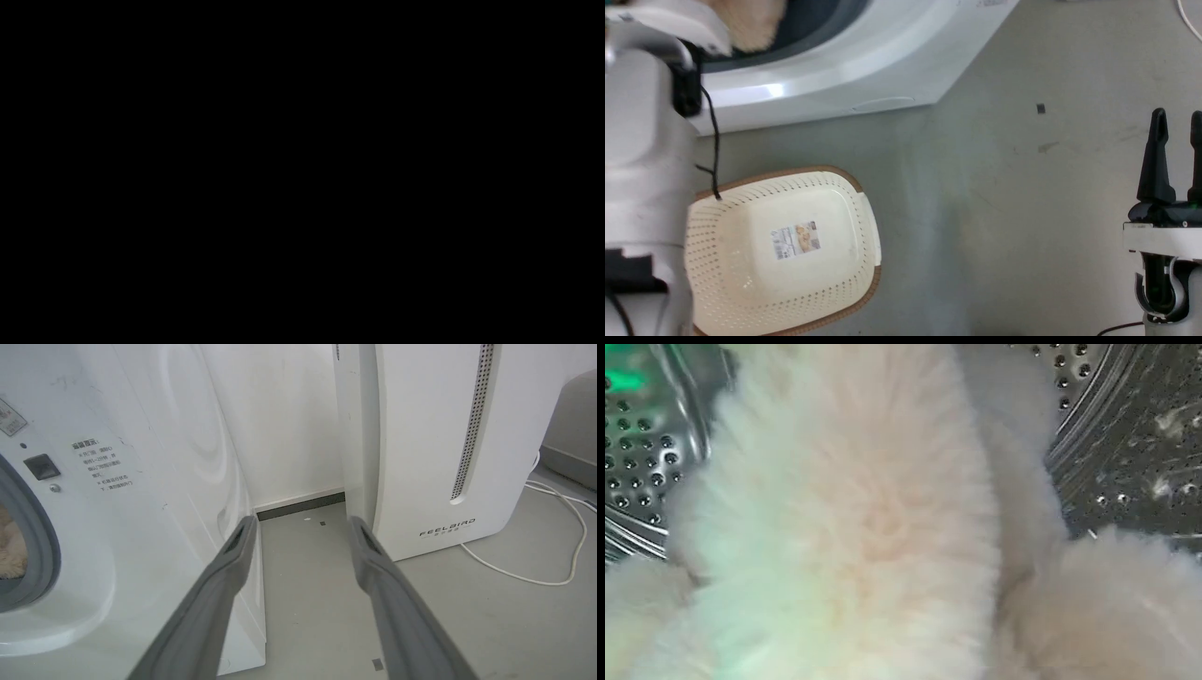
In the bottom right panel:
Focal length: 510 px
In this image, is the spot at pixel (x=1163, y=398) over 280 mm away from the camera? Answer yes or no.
Yes.

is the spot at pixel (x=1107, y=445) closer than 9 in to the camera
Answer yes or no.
No.

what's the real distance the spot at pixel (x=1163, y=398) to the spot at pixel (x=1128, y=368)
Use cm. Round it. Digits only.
3

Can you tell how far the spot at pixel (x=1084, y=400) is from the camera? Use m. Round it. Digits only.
0.39

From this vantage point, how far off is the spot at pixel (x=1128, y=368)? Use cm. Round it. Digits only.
38

